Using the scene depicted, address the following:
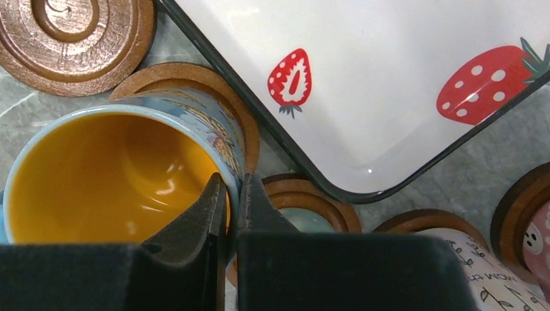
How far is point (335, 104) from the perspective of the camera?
25.0 centimetres

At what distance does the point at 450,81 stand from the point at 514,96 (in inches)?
1.66

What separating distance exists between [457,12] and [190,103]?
7.50 inches

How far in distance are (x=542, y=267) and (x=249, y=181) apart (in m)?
0.258

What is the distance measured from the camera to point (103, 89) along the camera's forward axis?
22.4cm

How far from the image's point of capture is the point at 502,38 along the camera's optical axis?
24.7 cm

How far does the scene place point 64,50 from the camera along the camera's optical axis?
215 mm

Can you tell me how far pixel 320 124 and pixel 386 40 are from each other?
70 millimetres

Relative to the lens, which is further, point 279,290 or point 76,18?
point 76,18

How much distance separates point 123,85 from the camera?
22.2cm

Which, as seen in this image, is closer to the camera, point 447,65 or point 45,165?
point 45,165

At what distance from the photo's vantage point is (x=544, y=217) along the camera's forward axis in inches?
10.84

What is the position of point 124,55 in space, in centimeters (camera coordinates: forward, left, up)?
(21.9, 9.6, 6.3)

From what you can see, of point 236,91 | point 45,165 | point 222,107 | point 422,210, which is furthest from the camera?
point 422,210

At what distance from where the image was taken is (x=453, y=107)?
0.847ft

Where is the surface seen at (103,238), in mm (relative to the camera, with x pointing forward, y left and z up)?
(159, 78, -38)

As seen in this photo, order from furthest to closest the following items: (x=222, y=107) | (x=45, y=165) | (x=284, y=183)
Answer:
(x=284, y=183) > (x=222, y=107) > (x=45, y=165)

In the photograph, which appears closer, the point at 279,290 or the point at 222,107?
the point at 279,290

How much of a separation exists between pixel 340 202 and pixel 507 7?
17.1 centimetres

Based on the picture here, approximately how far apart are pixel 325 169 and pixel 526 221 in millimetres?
163

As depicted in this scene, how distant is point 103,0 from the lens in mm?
209

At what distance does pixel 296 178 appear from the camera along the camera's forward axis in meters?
0.261

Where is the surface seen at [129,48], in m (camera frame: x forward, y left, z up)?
(0.218, 0.092, 0.068)
